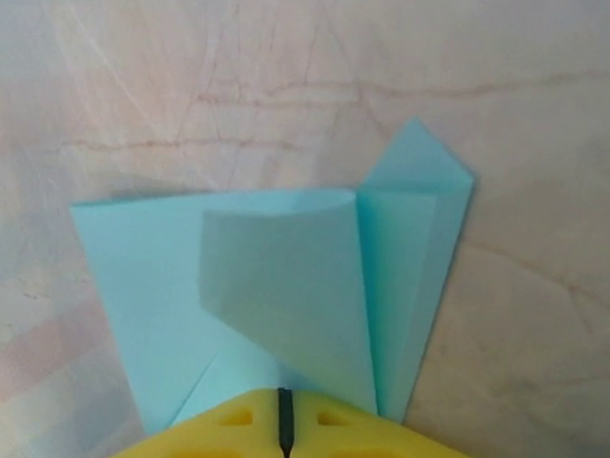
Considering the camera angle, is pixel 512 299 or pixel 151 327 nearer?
pixel 512 299

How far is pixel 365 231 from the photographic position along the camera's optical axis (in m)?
0.070

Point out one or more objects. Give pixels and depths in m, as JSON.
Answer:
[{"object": "table", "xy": [258, 16], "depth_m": 0.071}]

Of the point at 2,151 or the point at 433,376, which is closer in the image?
the point at 433,376

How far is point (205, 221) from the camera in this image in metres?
0.086

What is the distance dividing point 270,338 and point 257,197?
2.3 cm

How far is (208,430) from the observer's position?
0.075 m

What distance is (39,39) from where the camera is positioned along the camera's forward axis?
105 millimetres

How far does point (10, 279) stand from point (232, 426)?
0.115 metres

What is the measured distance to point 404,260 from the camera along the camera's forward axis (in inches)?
2.68

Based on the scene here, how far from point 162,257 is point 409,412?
4.9 cm

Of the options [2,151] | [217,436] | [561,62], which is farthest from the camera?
[2,151]

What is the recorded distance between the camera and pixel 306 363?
0.276 ft

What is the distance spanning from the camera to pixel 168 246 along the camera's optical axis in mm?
96

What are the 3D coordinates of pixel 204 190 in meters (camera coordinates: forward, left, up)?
(0.090, 0.017, 0.006)

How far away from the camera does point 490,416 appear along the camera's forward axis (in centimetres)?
7.1

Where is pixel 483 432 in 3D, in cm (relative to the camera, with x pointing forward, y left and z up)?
(7.3, -2.3, -2.6)
